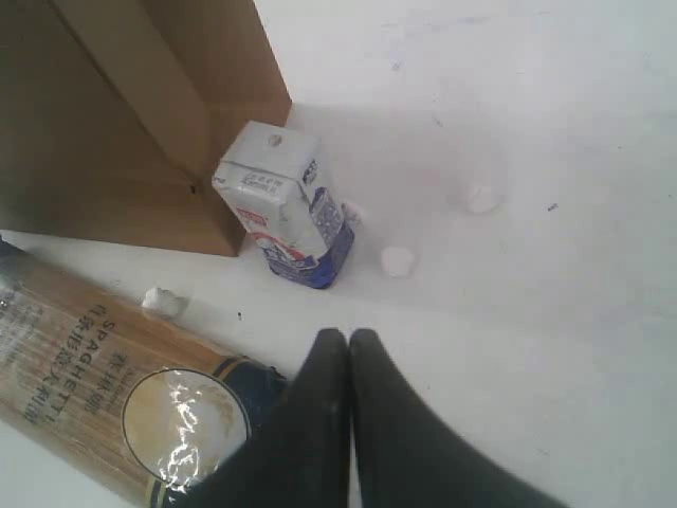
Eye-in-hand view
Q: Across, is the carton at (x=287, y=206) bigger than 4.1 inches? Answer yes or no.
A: No.
